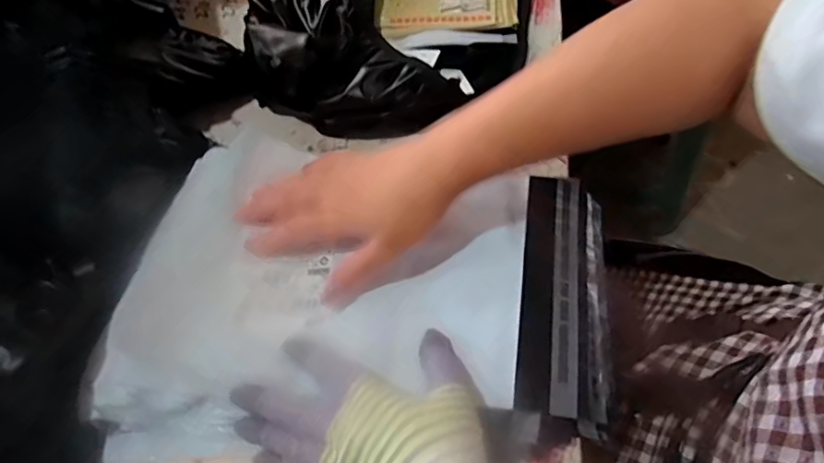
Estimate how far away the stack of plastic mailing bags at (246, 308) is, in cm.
39.8
